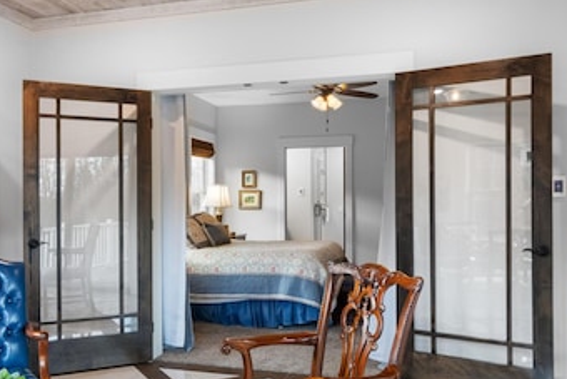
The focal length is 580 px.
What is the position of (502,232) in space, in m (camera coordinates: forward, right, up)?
(3.71, 1.35, -0.27)

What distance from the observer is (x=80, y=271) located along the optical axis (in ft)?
14.2

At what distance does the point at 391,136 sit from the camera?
4465 mm

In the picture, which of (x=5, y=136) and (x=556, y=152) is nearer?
(x=556, y=152)

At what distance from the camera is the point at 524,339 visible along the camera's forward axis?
3641 millimetres

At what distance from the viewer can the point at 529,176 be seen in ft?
11.9

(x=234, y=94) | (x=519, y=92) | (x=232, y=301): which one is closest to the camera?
(x=519, y=92)

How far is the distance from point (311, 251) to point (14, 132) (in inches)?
118

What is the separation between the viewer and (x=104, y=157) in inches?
173

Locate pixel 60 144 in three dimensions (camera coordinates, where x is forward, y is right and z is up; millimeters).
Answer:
(4256, -1656, 333)

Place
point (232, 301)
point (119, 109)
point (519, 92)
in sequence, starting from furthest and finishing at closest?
point (232, 301) → point (119, 109) → point (519, 92)

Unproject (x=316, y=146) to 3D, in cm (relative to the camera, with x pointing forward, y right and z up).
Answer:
(891, 48, 65)

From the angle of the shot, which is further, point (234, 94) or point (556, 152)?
point (234, 94)

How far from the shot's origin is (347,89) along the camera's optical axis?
6.91 m

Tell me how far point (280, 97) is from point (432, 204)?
506cm

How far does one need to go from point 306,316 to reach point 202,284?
108 centimetres

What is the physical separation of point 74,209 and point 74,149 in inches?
17.7

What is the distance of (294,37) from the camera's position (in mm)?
4303

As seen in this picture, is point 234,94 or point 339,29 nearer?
point 339,29

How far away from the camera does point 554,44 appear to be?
3.82m

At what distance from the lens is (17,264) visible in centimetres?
285

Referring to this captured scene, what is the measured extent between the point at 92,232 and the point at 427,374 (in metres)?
2.61

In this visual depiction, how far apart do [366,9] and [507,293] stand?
2.12 metres
